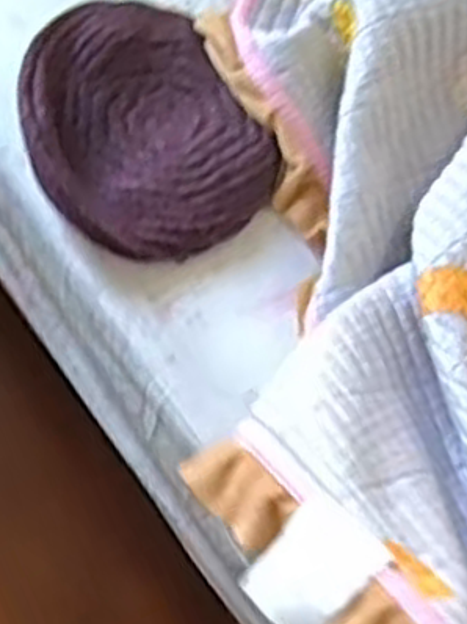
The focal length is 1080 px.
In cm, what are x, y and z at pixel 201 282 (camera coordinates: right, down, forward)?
(-2.6, -2.3, 87.0)

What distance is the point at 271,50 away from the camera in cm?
89.3

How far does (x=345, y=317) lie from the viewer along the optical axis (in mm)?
794

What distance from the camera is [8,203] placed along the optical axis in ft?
3.200

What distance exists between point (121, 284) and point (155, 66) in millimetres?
193

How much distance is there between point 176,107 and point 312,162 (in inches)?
4.87

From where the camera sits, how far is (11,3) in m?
0.949

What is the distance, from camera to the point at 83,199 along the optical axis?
2.801 ft

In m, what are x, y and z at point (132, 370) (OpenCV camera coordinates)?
(-0.083, 0.048, 0.879)

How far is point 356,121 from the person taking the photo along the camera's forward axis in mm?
874

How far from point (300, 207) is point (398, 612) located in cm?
37.1

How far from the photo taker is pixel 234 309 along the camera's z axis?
2.823ft

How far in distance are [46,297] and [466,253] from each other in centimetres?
40.7

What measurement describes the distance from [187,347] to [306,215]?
0.144 metres

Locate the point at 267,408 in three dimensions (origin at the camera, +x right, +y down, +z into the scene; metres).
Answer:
(0.023, 0.067, 0.750)

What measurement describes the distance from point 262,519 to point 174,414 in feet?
0.618

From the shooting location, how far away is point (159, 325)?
861 millimetres

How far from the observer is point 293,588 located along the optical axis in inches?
25.67
